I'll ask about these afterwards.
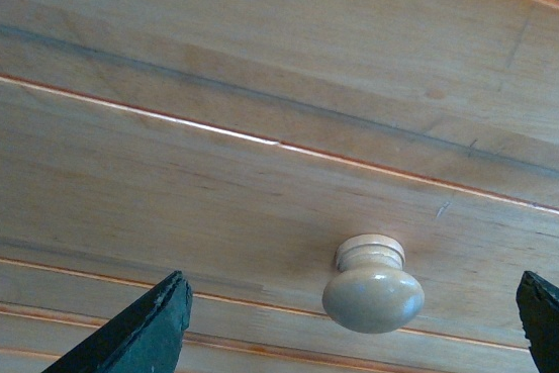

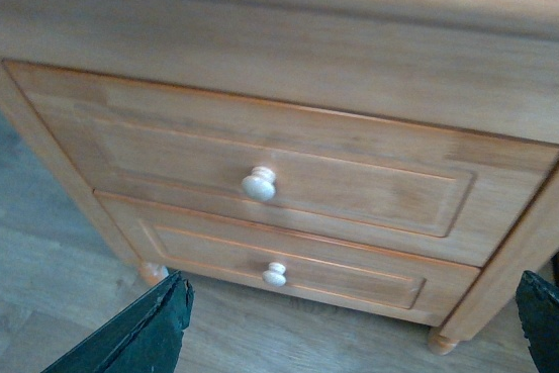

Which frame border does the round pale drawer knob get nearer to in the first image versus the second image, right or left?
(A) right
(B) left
(A) right

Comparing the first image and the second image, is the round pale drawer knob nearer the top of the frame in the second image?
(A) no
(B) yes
(B) yes

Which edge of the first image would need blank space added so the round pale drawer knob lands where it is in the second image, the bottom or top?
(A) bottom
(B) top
(A) bottom

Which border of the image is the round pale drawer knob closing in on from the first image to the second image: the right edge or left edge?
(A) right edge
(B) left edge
(B) left edge

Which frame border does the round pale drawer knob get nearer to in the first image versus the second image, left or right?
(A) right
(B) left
(A) right

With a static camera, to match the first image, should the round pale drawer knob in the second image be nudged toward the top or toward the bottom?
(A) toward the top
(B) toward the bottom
(B) toward the bottom

